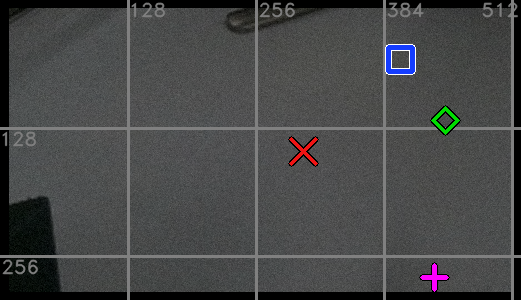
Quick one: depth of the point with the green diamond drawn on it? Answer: 0.196m.
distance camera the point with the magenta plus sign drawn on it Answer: 0.146m.
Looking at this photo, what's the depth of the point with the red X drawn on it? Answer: 0.176m.
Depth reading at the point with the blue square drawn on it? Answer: 0.221m.
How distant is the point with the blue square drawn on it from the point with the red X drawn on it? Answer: 0.077m.
